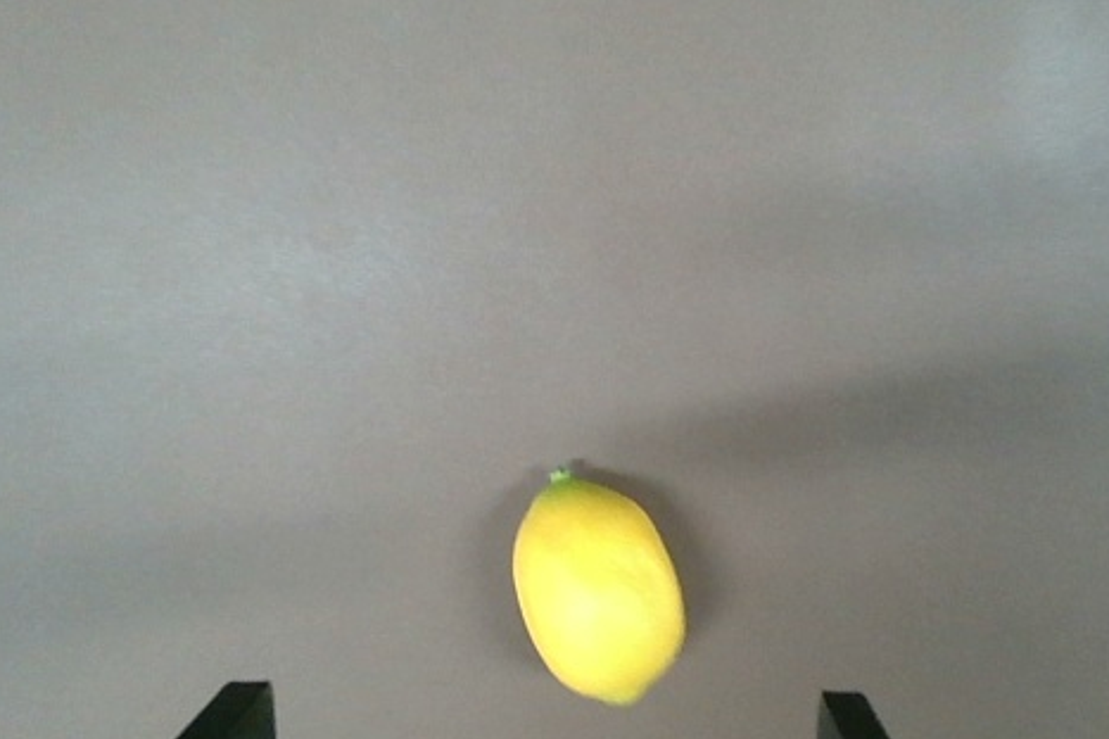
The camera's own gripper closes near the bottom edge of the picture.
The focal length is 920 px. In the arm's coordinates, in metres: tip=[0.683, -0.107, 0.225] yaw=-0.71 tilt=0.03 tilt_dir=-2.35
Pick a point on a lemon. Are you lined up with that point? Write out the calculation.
Lemon: pixel (594, 580)
Where the gripper would land: (582, 479)
Gap right in the image: about 0.005 m
Gap up in the image: about -0.031 m
Image right, in the arm's axes = (cos(yaw), sin(yaw)) = (cos(-0.71), sin(-0.71)) = (0.758, -0.652)
Image up, in the arm's axes = (-sin(yaw), cos(yaw)) = (0.652, 0.758)
Move = gap right * image right + gap up * image up = 0.005 * (0.758, -0.652) + (-0.031) * (0.652, 0.758) = (-0.016, -0.027) m
Goal = tip + move = (0.683, -0.107) + (-0.016, -0.027) = (0.667, -0.134) m
Distance to move = sqrt((-0.016)^2 + (-0.027)^2) = 0.031 m
Lined up (within 0.02 m)? 0.031 >= 0.02, so no
